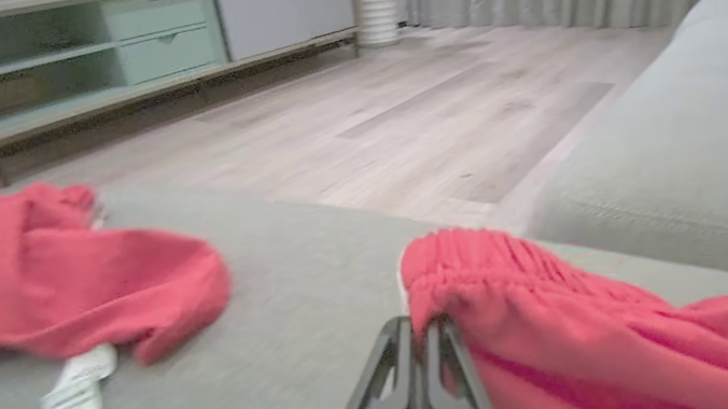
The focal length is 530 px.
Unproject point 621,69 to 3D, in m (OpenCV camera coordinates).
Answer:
(1.106, -0.579, 2.292)

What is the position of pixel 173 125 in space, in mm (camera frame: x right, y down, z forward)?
(-744, -302, 2243)

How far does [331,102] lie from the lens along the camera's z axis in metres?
2.279

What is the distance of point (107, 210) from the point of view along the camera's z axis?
507 mm

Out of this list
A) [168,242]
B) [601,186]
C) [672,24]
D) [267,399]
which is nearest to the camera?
[267,399]

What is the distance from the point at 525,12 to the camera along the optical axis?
3505 mm

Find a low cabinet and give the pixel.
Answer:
(134, 41)

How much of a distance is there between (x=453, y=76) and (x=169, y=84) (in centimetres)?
118.7

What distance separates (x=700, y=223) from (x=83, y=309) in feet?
1.490

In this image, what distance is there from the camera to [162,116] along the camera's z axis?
2391 millimetres

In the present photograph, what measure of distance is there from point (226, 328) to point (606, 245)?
34.4 cm

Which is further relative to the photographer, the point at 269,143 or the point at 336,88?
the point at 336,88

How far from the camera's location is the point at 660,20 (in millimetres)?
3072

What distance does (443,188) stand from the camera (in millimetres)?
1372

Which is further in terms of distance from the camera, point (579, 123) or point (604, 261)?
point (579, 123)

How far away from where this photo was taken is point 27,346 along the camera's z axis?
0.892 feet

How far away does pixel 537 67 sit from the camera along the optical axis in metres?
2.464

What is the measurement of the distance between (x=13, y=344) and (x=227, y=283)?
109mm
